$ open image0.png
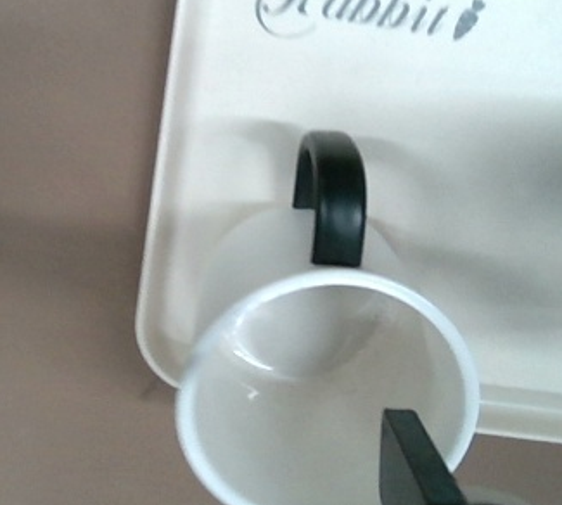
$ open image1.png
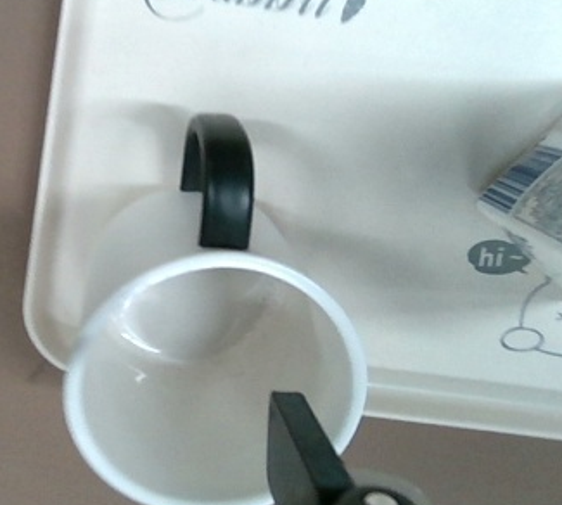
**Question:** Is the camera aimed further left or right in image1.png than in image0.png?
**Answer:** Right

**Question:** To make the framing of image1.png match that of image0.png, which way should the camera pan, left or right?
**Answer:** Left

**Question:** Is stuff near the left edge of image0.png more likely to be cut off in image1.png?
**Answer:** Yes

